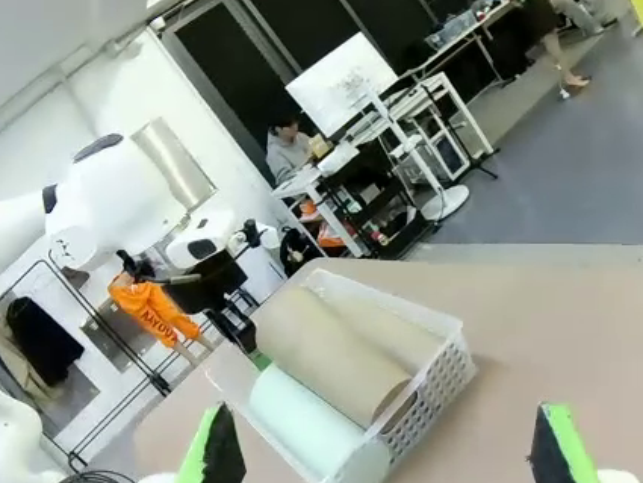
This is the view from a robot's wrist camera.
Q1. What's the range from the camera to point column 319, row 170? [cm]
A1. 323.1 centimeters

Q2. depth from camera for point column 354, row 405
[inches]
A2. 19.0 inches

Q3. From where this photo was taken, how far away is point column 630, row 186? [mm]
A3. 2188 millimeters

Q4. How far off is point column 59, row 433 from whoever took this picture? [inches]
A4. 153.2 inches

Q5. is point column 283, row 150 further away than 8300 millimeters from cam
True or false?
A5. False

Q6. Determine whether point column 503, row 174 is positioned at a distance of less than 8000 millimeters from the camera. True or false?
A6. True

